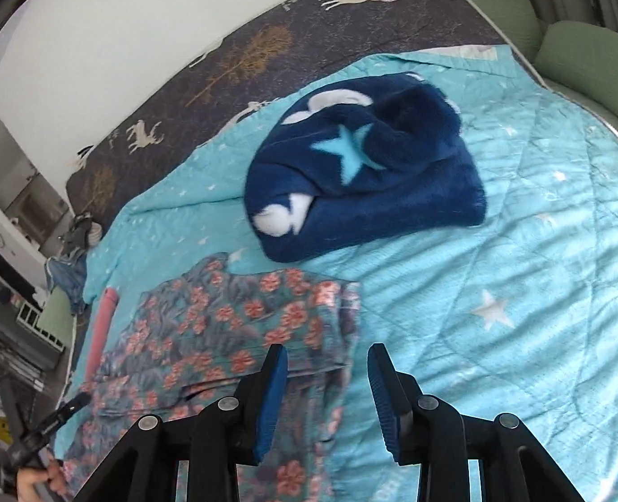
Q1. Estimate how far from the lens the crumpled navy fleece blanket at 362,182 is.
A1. 19 centimetres

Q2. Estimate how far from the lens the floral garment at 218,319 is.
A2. 24 centimetres

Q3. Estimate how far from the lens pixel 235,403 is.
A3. 8 centimetres

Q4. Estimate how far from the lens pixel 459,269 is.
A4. 16 centimetres

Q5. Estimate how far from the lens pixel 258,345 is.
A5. 19 centimetres

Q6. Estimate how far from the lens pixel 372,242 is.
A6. 21 centimetres

